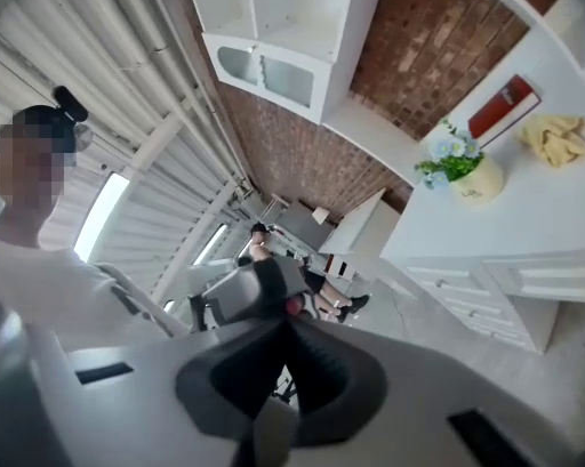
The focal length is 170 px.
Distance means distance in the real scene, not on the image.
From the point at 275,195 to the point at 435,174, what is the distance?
3254mm

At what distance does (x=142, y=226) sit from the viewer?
2.013 meters

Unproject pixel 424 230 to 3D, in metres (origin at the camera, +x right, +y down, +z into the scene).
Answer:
(0.405, -0.009, 0.461)

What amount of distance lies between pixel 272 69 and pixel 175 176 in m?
2.218

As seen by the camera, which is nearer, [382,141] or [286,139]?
[382,141]

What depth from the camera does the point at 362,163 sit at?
3.984ft

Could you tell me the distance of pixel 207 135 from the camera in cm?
187.0

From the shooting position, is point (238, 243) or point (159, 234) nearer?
point (159, 234)

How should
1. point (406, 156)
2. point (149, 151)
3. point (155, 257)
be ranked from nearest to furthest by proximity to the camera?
point (406, 156)
point (149, 151)
point (155, 257)

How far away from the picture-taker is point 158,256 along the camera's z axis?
272.4cm

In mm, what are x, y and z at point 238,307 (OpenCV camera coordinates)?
(-32, 44, 95)

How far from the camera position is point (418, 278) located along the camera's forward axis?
0.569 meters

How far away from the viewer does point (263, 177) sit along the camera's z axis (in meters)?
3.048

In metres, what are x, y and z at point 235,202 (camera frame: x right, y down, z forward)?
(-1.366, -0.748, 4.000)

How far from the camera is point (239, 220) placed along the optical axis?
15.355 feet

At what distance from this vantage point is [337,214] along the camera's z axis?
237.9 cm

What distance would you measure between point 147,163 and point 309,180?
5.990ft

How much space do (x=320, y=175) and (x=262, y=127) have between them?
791 millimetres

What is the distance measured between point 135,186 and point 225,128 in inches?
50.23

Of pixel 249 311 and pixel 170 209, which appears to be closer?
pixel 249 311

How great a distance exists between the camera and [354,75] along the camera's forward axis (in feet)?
2.115

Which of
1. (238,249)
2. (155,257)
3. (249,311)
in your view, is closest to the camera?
(249,311)

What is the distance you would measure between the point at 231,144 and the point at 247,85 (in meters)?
1.637
